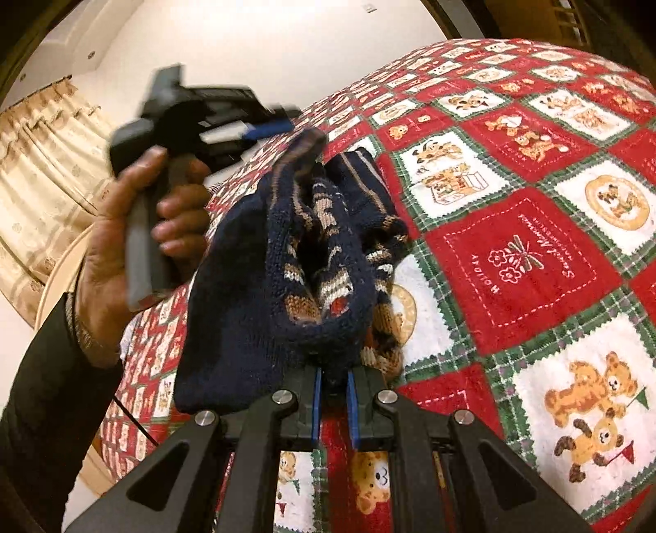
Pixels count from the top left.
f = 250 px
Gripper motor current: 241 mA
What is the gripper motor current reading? 241 mA
What distance is the spot at pixel <438, 347> from the camera at in millimetres? Format: JSON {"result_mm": 117}
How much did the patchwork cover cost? I can't tell from the photo.
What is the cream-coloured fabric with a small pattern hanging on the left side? It is a curtain.
depth check: the red-and-green bear quilt at <533, 263> beyond the spot at pixel <167, 313>? Format: JSON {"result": false}
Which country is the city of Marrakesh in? Marrakesh is in Morocco.
Which is nearer in depth, the navy sweater at <287, 283> or the spot at pixel <255, 105>? Format: JSON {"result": "navy sweater at <287, 283>"}
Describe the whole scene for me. A dark blue knitted item with a brown and cream pattern is held up by black gripper jaws above a red, white and green patchwork cover decorated with teddy bears. On the left, a hand in a dark sleeve holds a black and grey handheld device. A pale wall and a cream curtain are in the background.
